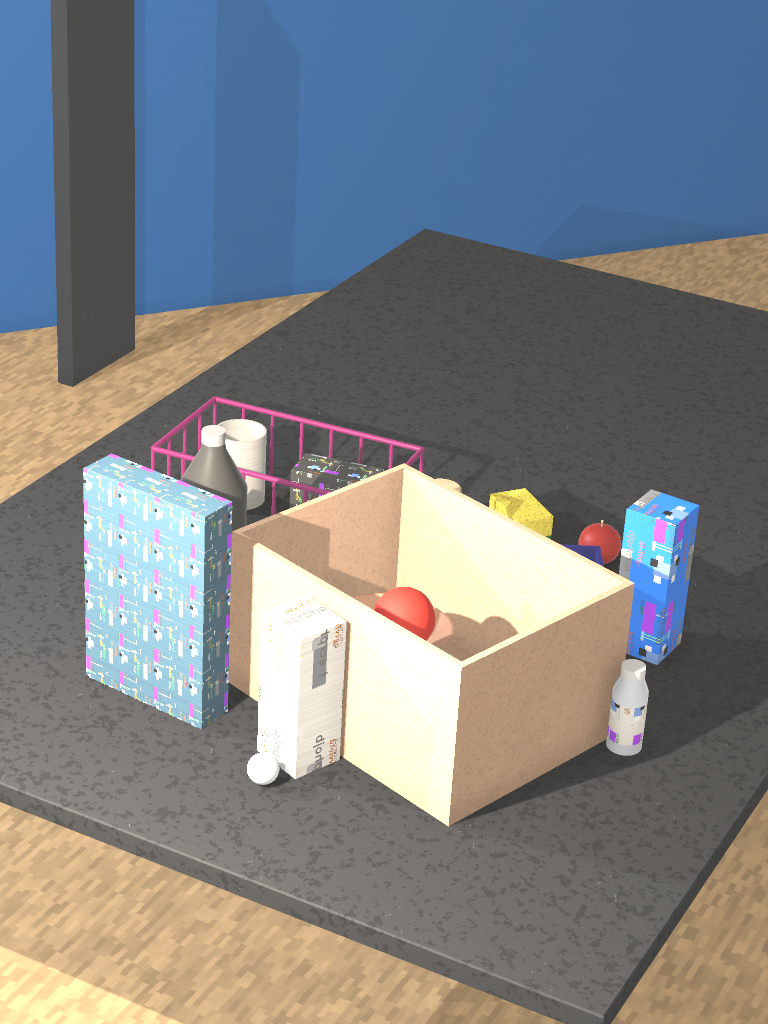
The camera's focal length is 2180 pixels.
- What distance is the box at pixel (x=157, y=589) from the camera at? [m]
- It's 2.65m away.
- What's the camera depth reading for point (x=141, y=157)? [m]
- About 5.32m from the camera.
- Please tell me the depth of the ball at pixel (x=263, y=768) as seen from the camera. [m]
- It's 2.59m away.
- Quick check: how far is point (x=244, y=681) from the ball at pixel (x=263, y=768)? [m]
- That's roughly 0.21m.
